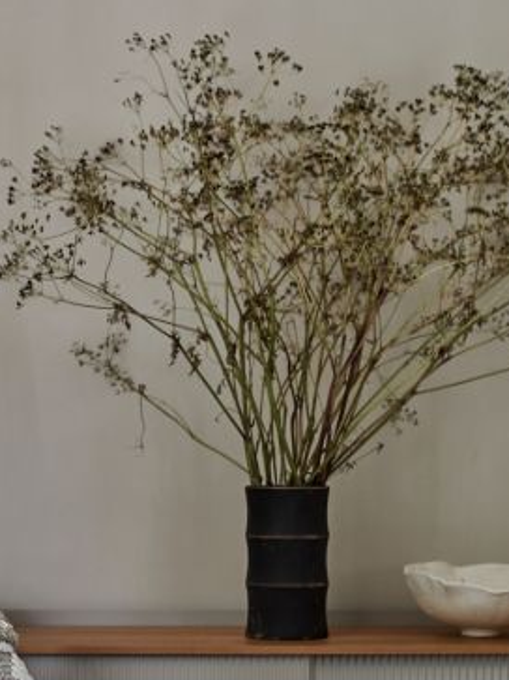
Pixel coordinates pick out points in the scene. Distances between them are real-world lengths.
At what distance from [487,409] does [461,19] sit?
2.88 ft

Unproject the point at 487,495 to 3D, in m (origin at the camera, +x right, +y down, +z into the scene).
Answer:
(0.52, 0.35, 4.14)

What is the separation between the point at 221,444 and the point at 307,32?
3.11ft

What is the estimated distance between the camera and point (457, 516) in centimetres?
413

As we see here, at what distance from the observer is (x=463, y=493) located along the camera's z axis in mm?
4134

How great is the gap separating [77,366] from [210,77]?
0.70 metres

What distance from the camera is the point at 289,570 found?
3.68 m

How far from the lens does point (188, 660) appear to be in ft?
11.8

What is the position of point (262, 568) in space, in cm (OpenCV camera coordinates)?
(2, 46, 369)

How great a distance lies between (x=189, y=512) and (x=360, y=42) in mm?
1126

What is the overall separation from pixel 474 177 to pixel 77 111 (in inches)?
36.5

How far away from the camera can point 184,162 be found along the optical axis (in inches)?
162

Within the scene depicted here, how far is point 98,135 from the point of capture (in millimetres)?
4135

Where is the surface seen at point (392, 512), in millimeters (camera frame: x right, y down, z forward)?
(310, 388, 4122)

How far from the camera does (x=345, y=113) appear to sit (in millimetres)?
3918

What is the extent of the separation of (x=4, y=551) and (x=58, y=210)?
0.78 meters

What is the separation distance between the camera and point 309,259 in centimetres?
385

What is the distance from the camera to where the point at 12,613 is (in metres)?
4.07
